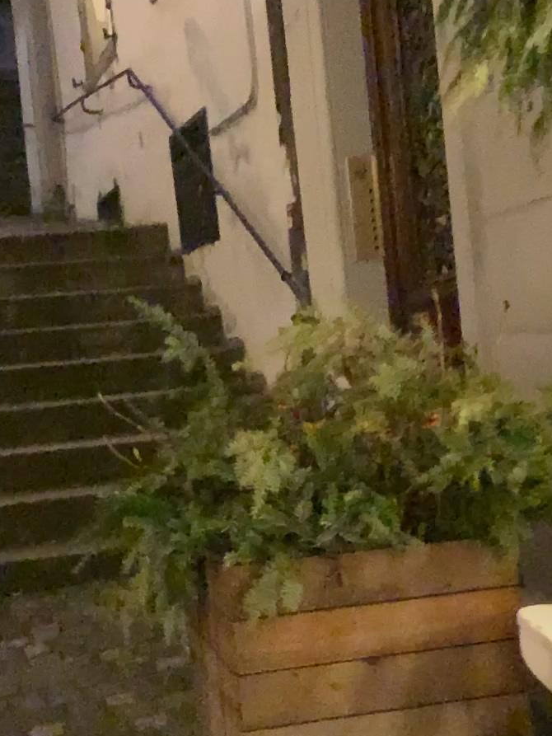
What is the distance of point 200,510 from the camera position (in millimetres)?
2420

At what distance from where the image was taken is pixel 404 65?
382 centimetres

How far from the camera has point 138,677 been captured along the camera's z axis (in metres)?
3.48

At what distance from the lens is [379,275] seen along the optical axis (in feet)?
13.4

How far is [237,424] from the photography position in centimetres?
248

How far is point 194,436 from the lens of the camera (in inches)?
96.5

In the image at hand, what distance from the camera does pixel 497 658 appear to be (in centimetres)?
234

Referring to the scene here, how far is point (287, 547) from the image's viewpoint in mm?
2278

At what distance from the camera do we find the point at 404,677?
2.30m
